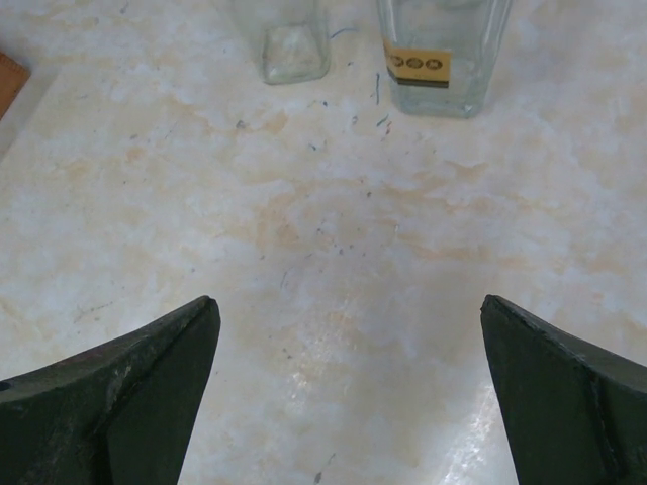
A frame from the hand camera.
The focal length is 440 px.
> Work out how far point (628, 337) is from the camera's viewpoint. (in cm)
24.2 cm.
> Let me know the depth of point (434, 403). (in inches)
10.2 in.
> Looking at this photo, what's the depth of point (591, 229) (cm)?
25.9 cm.
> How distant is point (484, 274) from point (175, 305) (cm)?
20.9 cm.
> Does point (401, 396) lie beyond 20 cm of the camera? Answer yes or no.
Yes.
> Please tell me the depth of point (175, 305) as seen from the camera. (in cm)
31.1 cm.
